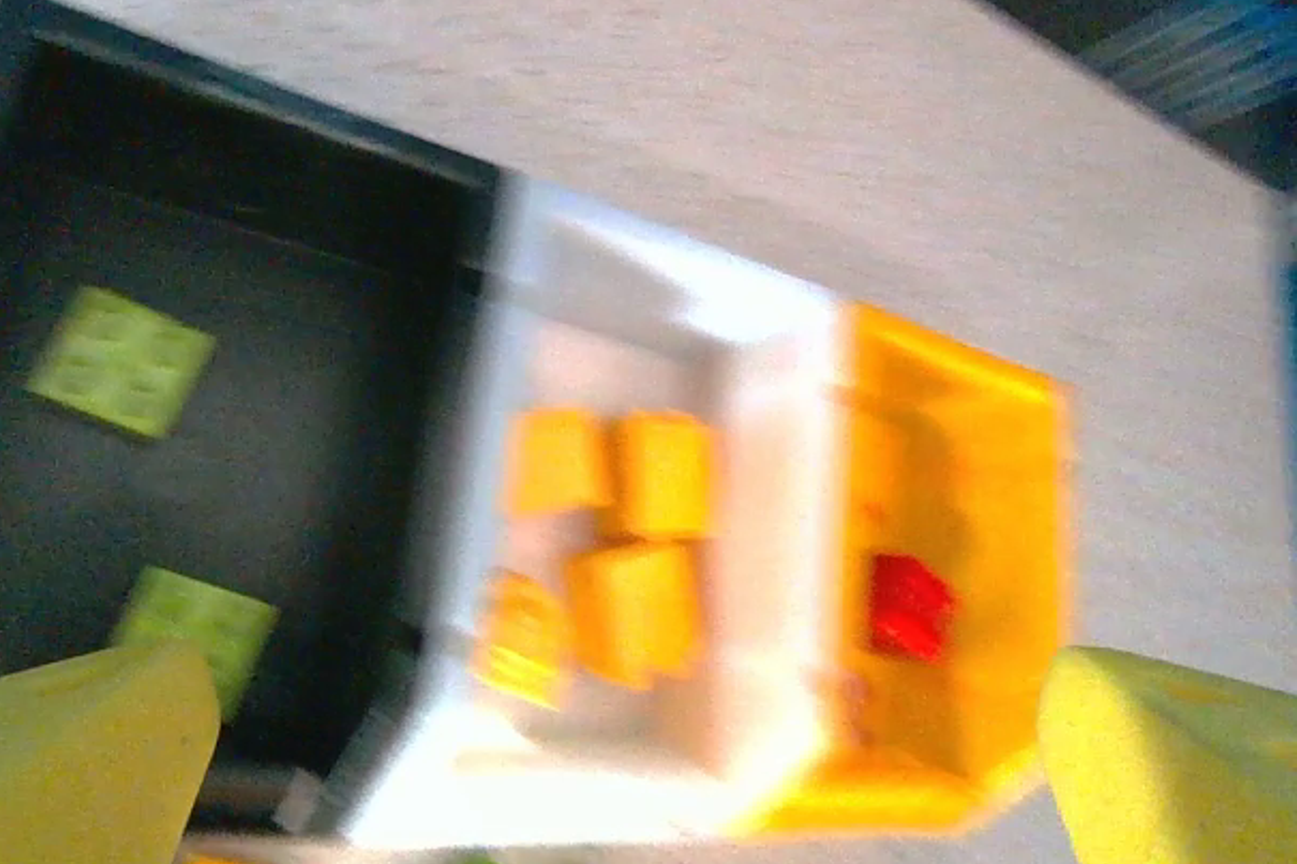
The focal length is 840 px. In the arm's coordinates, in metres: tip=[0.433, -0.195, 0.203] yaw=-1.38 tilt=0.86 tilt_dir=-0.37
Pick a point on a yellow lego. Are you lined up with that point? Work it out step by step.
Yellow lego: at (556, 462)
Going straight down, the gripper lands at: (298, 611)
Error right in the picture ≈ 0.068 m
Error up in the picture ≈ 0.047 m
Picture right, in the arm's axes = (cos(yaw), sin(yaw)) = (cos(-1.38), sin(-1.38)) = (0.190, -0.982)
Picture up, in the arm's axes = (-sin(yaw), cos(yaw)) = (0.982, 0.190)
Move = error right · picture right + error up · picture up = 0.068 · (0.190, -0.982) + 0.047 · (0.982, 0.190) = (0.059, -0.058) m
Target = tip + move = (0.433, -0.195) + (0.059, -0.058) = (0.492, -0.253) m
Distance to move = √(0.059² + (-0.058)²) = 0.083 m
Lined up (within 0.02 m)? 0.083 ≥ 0.02, so no
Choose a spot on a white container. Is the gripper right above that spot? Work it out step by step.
White container: at (614, 316)
Going straight down, the gripper lands at: (298, 611)
Error right in the picture ≈ 0.094 m
Error up in the picture ≈ 0.102 m
Picture right, in the arm's axes = (cos(yaw), sin(yaw)) = (cos(-1.38), sin(-1.38)) = (0.190, -0.982)
Picture up, in the arm's axes = (-sin(yaw), cos(yaw)) = (0.982, 0.190)
Move = error right · picture right + error up · picture up = 0.094 · (0.190, -0.982) + 0.102 · (0.982, 0.190) = (0.118, -0.073) m
Target = tip + move = (0.433, -0.195) + (0.118, -0.073) = (0.551, -0.268) m
Distance to move = √(0.118² + (-0.073)²) = 0.139 m
Lined up (within 0.02 m)? 0.139 ≥ 0.02, so no
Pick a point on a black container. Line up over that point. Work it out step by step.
Black container: at (314, 236)
Going straight down, the gripper lands at: (298, 611)
Error right in the picture ≈ -0.009 m
Error up in the picture ≈ 0.114 m
Picture right, in the arm's axes = (cos(yaw), sin(yaw)) = (cos(-1.38), sin(-1.38)) = (0.190, -0.982)
Picture up, in the arm's axes = (-sin(yaw), cos(yaw)) = (0.982, 0.190)
Move = error right · picture right + error up · picture up = -0.009 · (0.190, -0.982) + 0.114 · (0.982, 0.190) = (0.110, 0.030) m
Target = tip + move = (0.433, -0.195) + (0.110, 0.030) = (0.543, -0.165) m
Distance to move = √(0.110² + 0.030²) = 0.114 m
Lined up to begin with (within 0.02 m)? 0.114 ≥ 0.02, so no
